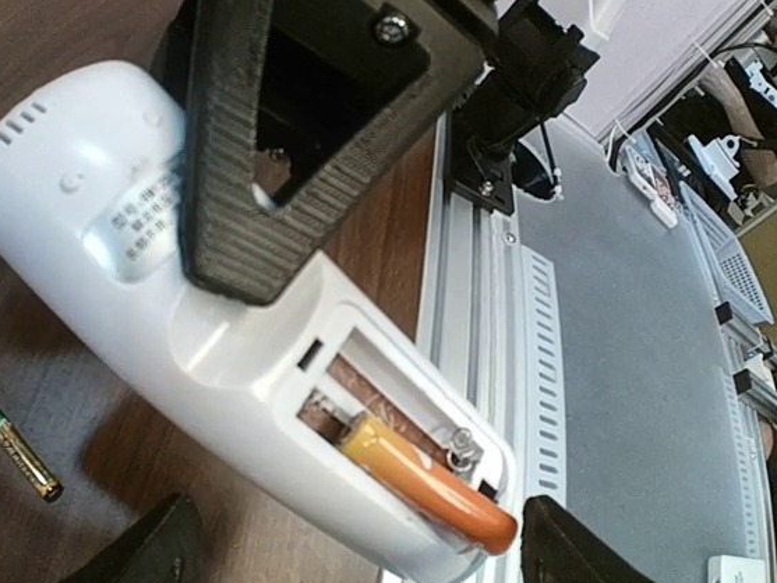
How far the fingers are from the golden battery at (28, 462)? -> Roughly 14.7 centimeters.
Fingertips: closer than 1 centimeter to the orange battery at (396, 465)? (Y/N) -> N.
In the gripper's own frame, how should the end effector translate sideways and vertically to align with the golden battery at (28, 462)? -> Left: 13.4 centimeters, down: 4.2 centimeters.
